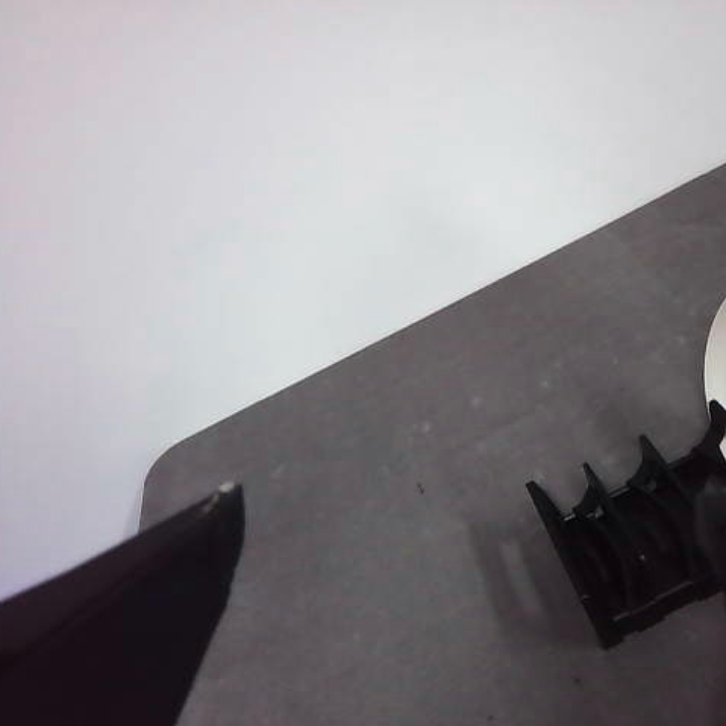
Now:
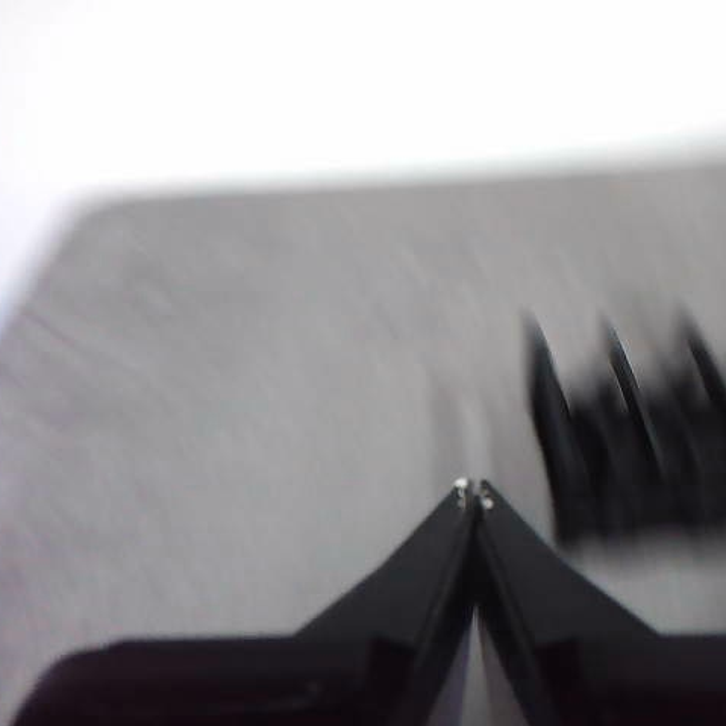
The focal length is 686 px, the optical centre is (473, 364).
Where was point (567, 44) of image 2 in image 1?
[479, 193]
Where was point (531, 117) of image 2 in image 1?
[473, 254]
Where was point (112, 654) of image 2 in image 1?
on the gripper
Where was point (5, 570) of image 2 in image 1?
out of view
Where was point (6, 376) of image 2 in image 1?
hidden
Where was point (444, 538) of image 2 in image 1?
on the gripper
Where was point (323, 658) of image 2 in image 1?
on the gripper
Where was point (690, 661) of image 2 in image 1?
on the gripper
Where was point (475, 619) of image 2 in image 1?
on the gripper
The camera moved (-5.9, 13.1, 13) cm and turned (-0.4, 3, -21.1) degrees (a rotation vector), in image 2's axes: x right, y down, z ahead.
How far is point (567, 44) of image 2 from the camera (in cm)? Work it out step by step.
Match in image 1: (479, 193)
Lens distortion: small
With the camera's turn undone = (479, 193) rotated by (0.4, -3, 21.1) degrees = (506, 195)
Disparity in y = 195 − 44 = 151 px
Pixels from centre = 195 − 364 = -169 px
Depth = (focal length × move down − pixels from centre × move ahead) ÷ disparity = (686 × 13.1 − (-169) × 13) ÷ 151 = (8986.6 − (-2197)) ÷ 151 = 11183.6 ÷ 151 = 74.1 cm
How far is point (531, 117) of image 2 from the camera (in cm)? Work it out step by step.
Match in image 1: (473, 254)
Lens distortion: small
With the camera's turn undone = (473, 254) rotated by (0.4, -3, 21.1) degrees = (478, 250)
Disparity in y = 250 − 117 = 133 px
Pixels from centre = 250 − 364 = -114 px
Depth = (focal length × move down − pixels from centre × move ahead) ÷ disparity = (686 × 13.1 − (-114) × 13) ÷ 133 = (8986.6 − (-1482)) ÷ 133 = 10468.6 ÷ 133 = 78.7 cm
